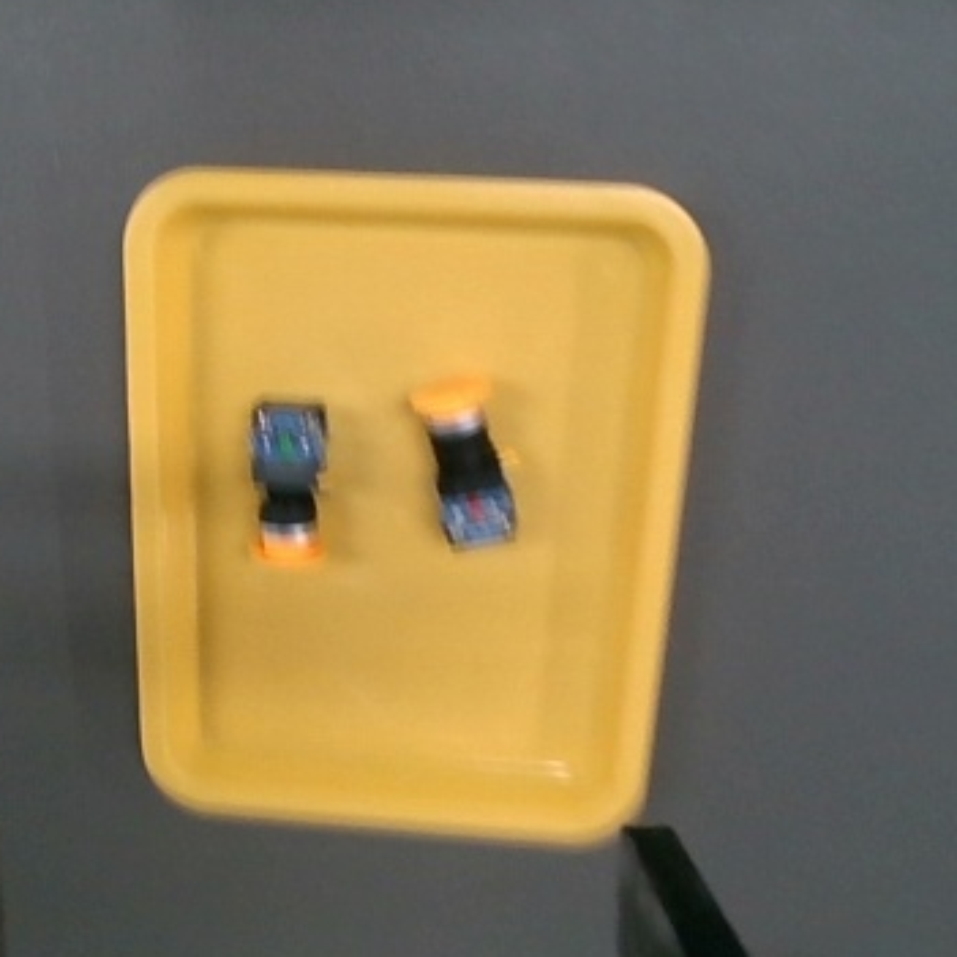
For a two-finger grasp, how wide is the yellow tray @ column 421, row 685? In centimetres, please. Something like 26.5 cm.
